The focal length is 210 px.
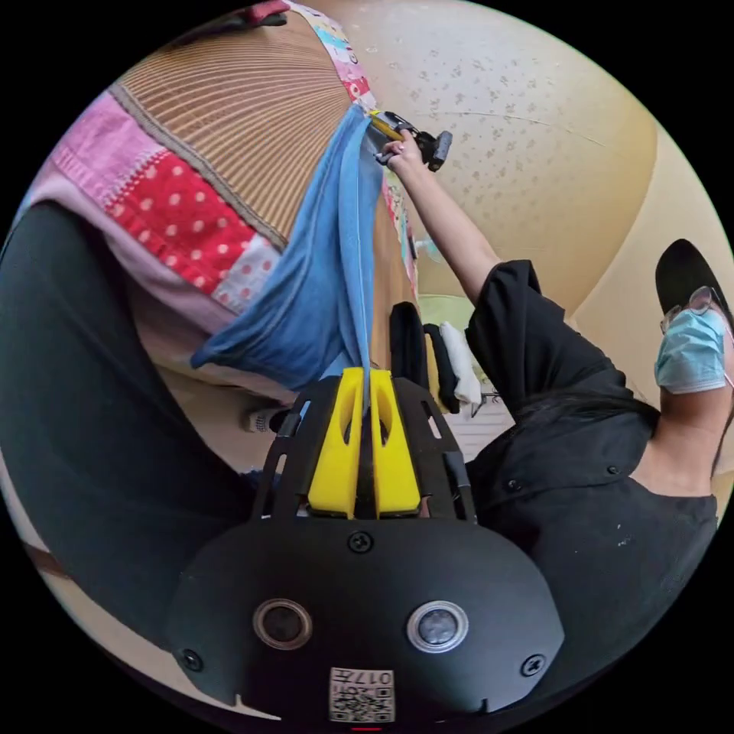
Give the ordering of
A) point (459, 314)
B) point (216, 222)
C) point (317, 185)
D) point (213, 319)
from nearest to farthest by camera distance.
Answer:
point (216, 222)
point (213, 319)
point (317, 185)
point (459, 314)

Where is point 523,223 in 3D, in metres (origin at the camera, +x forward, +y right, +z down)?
(1.440, 1.458, -1.457)

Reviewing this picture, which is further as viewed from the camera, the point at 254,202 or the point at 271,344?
the point at 271,344

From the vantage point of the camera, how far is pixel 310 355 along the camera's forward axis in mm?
321

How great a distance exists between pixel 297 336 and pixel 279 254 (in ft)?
0.368

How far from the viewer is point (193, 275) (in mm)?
139

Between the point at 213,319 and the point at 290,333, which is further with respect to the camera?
the point at 290,333

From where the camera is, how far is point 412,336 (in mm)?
807

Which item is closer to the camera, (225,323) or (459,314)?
(225,323)

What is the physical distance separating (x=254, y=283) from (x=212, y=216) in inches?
3.26

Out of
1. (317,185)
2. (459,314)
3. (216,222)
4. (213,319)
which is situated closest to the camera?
(216,222)

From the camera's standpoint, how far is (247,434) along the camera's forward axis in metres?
0.876

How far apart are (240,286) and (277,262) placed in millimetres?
52

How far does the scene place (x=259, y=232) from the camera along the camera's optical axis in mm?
177

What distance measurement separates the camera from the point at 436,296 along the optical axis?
8.384 ft

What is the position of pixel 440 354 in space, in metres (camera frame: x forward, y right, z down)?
(1.030, 0.341, -0.107)

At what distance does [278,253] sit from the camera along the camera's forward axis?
0.676 ft

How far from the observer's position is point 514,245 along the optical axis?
1.689 m

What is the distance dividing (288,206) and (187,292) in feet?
0.537

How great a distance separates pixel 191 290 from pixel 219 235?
5.6 cm

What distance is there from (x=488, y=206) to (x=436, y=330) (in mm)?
1479

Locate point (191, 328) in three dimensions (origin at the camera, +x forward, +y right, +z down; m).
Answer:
(0.180, -0.191, -0.051)

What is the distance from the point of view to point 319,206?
25.9 cm
